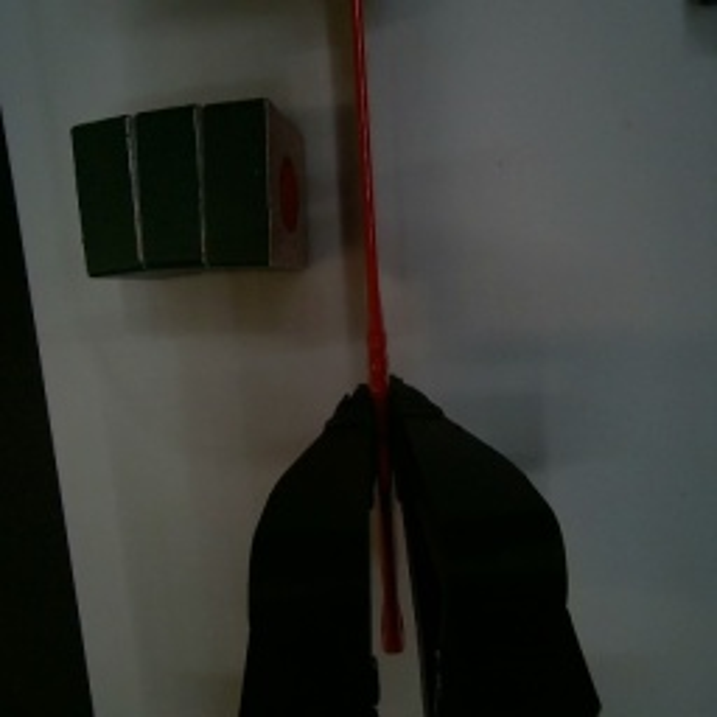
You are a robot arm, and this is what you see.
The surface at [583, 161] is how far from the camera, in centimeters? Approximately 14.4 cm
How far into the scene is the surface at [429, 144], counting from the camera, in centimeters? Approximately 15.2 cm
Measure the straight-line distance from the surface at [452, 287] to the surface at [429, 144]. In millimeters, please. Approximately 38 mm
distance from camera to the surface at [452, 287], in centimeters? Approximately 15.5 cm
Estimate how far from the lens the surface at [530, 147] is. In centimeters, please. Approximately 14.7 cm
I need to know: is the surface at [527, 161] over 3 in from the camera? Yep
